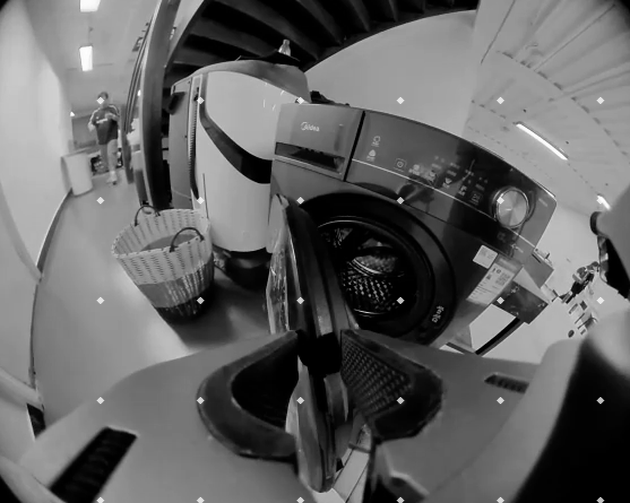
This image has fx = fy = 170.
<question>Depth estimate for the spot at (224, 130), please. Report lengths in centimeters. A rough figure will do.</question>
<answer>Around 51 cm</answer>
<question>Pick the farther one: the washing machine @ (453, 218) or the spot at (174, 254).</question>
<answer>The spot at (174, 254)</answer>
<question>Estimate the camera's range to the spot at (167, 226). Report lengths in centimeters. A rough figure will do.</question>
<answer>Around 70 cm</answer>
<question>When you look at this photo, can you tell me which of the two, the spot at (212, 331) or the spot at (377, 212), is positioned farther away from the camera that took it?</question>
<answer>The spot at (212, 331)</answer>
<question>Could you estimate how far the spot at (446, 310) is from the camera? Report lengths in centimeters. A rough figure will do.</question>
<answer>Around 31 cm</answer>
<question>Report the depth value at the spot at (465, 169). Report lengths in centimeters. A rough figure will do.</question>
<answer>Around 20 cm</answer>
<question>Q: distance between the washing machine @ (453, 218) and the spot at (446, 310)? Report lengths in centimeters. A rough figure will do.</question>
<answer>Around 21 cm</answer>
